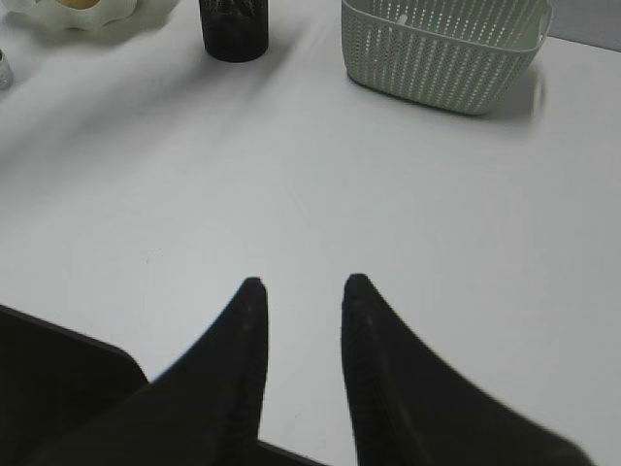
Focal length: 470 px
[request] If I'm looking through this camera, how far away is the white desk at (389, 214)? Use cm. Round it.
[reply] 43 cm
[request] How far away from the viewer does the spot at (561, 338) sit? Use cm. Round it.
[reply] 37 cm
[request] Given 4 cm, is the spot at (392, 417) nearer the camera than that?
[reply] no
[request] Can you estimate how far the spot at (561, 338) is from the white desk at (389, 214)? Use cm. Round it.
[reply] 17 cm
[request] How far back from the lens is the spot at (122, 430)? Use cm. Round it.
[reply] 6 cm
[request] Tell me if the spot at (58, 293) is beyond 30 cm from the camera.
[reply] yes
